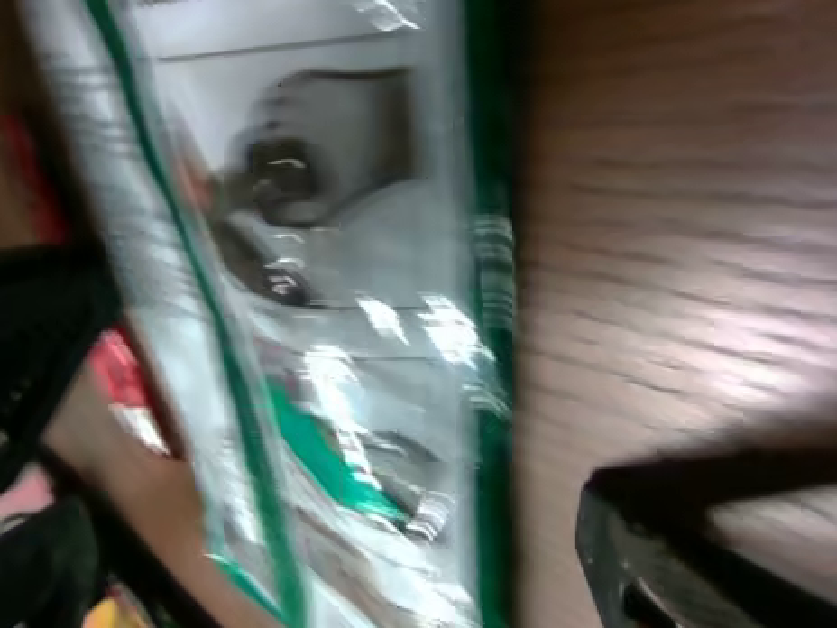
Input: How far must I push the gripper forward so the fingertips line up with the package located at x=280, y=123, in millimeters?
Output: 32 millimeters
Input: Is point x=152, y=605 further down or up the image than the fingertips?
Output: down
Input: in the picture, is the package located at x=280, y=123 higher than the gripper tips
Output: yes
